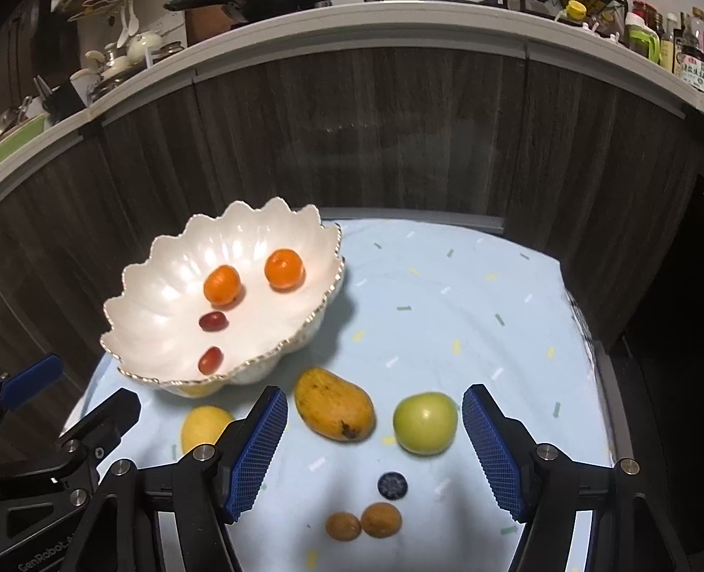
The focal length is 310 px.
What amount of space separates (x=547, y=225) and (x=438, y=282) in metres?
0.343

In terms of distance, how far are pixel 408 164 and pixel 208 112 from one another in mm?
404

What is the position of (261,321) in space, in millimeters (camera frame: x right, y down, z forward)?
(-97, 37, 320)

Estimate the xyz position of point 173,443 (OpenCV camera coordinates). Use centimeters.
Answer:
(-16.6, 13.8, 22.4)

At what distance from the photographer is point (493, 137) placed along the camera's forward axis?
437 millimetres

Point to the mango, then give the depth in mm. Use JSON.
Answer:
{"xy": [333, 410], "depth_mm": 212}

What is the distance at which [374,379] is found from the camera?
0.860 ft

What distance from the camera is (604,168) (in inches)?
15.55

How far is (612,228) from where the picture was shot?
46.2 cm

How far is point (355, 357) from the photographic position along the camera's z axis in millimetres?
282

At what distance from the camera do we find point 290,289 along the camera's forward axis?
351 mm

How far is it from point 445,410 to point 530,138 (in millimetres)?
463

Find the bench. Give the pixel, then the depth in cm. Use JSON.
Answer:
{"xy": [471, 313], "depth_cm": 30.4}

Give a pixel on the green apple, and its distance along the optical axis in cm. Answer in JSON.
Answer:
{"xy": [426, 423], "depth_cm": 18.9}

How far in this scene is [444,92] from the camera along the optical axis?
408 mm

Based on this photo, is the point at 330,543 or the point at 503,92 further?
the point at 503,92

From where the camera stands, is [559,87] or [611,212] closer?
[559,87]

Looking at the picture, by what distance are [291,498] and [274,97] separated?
56.9cm

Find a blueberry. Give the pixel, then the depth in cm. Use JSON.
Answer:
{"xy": [393, 485], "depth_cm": 18.2}

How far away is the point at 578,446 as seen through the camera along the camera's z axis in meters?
0.174

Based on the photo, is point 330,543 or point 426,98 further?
point 426,98
